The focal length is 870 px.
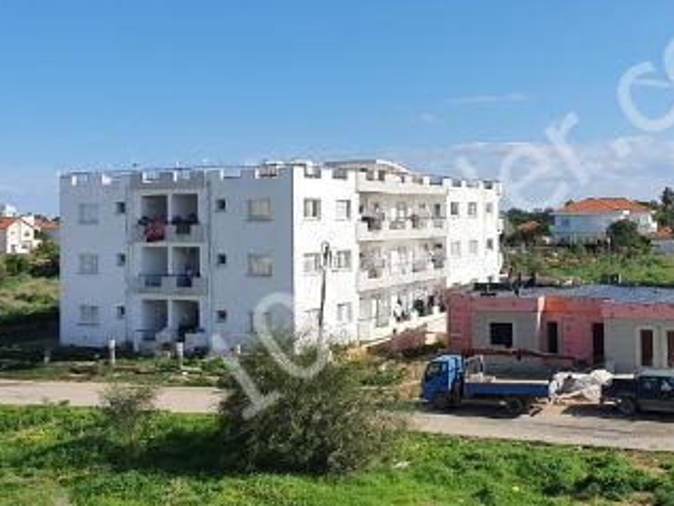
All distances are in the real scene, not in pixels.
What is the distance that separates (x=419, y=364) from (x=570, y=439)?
1280 centimetres

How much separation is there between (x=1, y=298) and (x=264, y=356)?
4686 centimetres

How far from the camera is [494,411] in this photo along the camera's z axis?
89.3ft

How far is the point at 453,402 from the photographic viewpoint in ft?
93.8

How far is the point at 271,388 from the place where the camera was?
21369 mm

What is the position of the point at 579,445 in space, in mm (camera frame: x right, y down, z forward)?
(6498, 5042, 22381)

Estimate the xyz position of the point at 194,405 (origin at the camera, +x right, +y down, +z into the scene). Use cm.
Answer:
(-424, 491, 3057)

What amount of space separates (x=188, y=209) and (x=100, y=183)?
4954 mm

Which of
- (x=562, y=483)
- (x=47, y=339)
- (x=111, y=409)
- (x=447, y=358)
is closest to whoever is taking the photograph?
(x=562, y=483)

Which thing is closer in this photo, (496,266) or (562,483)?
(562,483)

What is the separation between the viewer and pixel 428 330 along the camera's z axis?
41.5m

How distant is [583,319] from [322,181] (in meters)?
14.4

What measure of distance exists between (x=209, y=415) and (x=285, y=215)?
13112 millimetres

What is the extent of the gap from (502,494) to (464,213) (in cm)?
3761

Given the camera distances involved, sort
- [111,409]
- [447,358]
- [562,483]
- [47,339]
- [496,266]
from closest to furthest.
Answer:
[562,483], [111,409], [447,358], [47,339], [496,266]

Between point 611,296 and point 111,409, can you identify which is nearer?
point 111,409

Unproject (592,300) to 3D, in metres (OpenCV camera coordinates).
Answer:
(9.65, 1.79, 31.31)

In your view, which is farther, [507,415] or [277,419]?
[507,415]

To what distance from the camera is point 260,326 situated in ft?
80.4

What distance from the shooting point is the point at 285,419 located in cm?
2087

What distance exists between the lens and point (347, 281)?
1651 inches

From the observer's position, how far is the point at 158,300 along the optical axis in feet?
141

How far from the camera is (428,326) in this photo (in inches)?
1707
